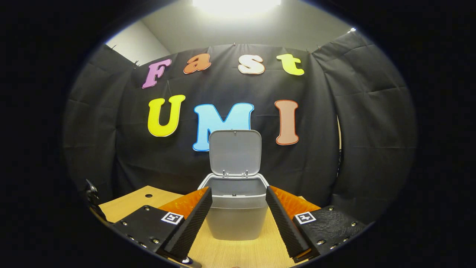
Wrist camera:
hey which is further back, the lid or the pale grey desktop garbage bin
lid

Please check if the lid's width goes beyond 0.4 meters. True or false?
False.

